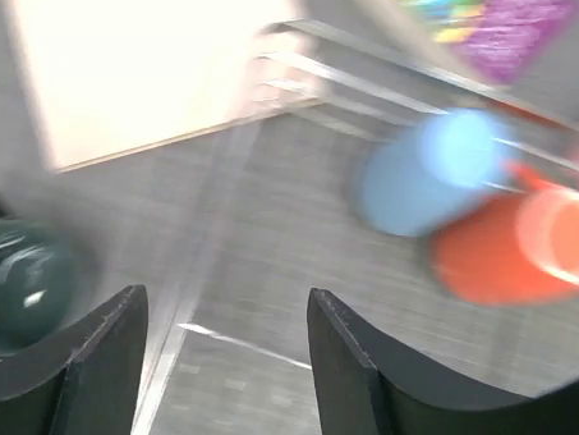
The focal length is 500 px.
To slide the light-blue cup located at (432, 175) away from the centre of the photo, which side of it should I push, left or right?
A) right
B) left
B
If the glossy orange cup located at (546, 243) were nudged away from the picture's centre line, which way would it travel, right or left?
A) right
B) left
A
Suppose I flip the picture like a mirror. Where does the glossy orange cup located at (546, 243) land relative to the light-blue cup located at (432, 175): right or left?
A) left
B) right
A
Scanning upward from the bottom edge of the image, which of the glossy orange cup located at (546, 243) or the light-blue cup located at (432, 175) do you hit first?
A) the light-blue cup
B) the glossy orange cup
B
